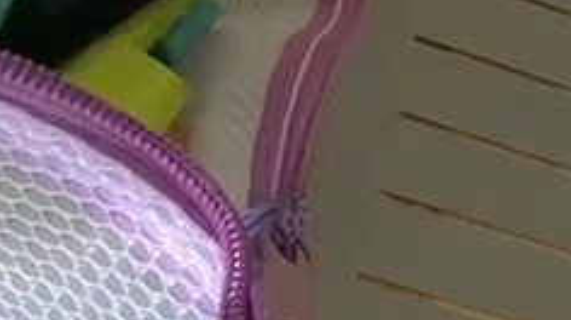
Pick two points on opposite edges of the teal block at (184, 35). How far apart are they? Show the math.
True size ≈ 2.7 cm
Edges: (163, 60), (213, 1)
Apparent size = √((213 - 163)² + (60 - 1)²) = 77 px
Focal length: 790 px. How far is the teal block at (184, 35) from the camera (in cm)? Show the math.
Distance = focal length · true size / apparent size = 790 · 2.7 / 77 = 27.7 cm
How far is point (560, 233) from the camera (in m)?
0.302
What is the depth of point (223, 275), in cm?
11.2
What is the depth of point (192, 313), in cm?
12.1
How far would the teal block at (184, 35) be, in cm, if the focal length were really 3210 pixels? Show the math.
Distance = focal length · true size / apparent size = 3210 · 2.7 / 77 = 112.6 cm
